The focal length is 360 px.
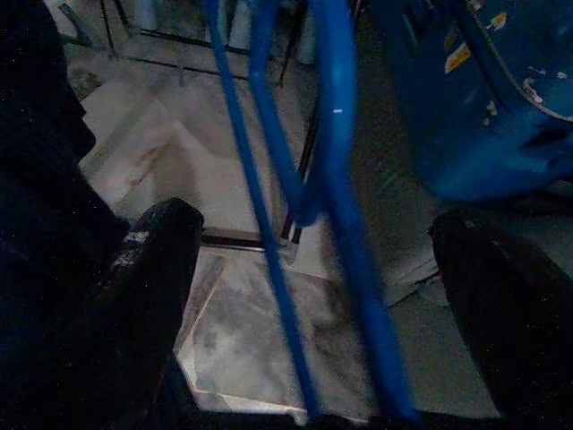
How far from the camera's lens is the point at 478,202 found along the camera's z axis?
0.485 m

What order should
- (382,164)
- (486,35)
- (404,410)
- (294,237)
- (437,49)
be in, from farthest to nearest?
(294,237) → (382,164) → (437,49) → (486,35) → (404,410)

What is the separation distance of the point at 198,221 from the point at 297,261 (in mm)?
772

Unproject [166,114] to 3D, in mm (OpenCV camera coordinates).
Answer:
(-339, -266, 1001)

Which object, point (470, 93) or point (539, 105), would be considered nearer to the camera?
point (539, 105)

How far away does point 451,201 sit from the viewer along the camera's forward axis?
49.4cm

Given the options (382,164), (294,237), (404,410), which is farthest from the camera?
(294,237)

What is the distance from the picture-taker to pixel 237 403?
2.255 ft

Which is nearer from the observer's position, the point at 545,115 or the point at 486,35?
the point at 545,115

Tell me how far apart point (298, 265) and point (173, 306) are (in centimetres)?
78.7

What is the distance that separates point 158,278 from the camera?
0.073 metres

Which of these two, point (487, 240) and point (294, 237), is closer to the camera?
point (487, 240)

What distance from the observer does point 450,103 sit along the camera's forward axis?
1.538 feet

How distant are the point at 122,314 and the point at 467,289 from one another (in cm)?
7.5

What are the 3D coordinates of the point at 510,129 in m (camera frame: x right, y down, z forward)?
(0.233, -0.085, 0.381)

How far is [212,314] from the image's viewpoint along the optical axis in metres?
0.761

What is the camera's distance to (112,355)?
0.060 m

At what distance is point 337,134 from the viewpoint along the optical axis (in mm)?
86

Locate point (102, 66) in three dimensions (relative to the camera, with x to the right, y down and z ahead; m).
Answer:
(-0.534, -0.412, 1.035)

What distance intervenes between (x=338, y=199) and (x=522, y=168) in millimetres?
426

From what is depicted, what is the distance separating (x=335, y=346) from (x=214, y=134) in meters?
0.627

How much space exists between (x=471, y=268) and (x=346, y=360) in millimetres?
759

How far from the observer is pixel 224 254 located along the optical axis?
2.733ft
